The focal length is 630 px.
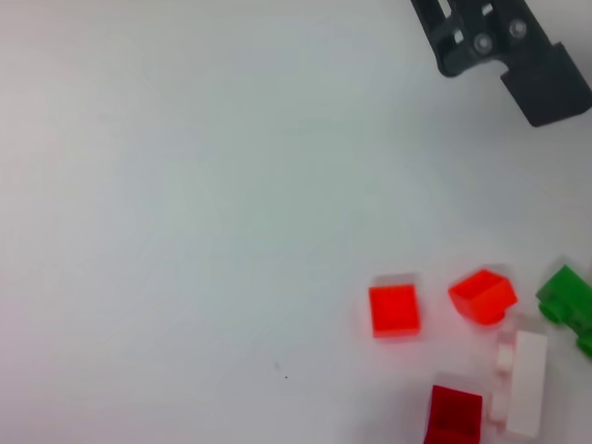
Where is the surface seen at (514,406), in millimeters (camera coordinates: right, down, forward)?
(66, 56, 192)

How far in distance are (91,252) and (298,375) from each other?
0.091 meters

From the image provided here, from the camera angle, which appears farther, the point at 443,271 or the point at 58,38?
the point at 58,38

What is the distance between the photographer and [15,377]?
0.222 metres

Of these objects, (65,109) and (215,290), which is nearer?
(215,290)

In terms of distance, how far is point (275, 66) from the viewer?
0.265m

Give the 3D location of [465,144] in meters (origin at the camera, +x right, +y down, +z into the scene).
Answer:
(0.065, -0.030, 0.242)

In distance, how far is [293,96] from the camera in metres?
0.258

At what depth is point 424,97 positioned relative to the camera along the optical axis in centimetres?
25.2

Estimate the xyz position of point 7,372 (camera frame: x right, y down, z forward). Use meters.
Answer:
(-0.100, 0.052, 0.223)

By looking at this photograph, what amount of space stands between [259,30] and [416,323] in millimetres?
144

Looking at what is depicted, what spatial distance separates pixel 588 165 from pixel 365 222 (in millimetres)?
84

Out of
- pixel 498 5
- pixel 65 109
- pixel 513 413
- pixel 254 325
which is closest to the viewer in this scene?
pixel 498 5

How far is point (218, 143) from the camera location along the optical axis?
253mm

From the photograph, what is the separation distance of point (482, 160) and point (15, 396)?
0.187 metres

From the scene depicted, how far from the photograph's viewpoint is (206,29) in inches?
10.87

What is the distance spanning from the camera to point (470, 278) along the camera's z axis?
21.3cm

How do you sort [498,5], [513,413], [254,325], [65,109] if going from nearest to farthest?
1. [498,5]
2. [513,413]
3. [254,325]
4. [65,109]

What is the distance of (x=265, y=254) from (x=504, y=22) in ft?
0.414

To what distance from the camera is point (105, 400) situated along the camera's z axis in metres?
0.216

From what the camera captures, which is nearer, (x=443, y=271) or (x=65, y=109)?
(x=443, y=271)

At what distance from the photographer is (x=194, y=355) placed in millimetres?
219

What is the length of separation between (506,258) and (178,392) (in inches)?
4.82
